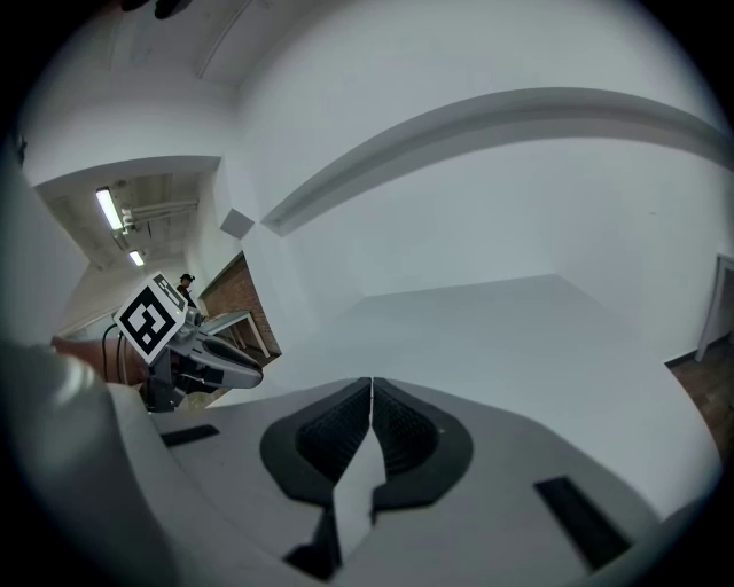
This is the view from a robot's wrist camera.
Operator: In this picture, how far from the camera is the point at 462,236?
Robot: About 699 mm.
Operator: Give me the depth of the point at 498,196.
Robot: About 564 mm.
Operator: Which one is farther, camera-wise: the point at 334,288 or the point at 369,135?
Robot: The point at 334,288.
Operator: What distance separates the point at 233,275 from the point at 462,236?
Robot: About 2750 mm.
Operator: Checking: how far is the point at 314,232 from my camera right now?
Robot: About 1102 mm.
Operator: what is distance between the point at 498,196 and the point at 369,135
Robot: About 596 mm.
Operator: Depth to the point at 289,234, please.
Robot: About 1232 mm.
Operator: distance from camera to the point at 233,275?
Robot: About 2106 mm.
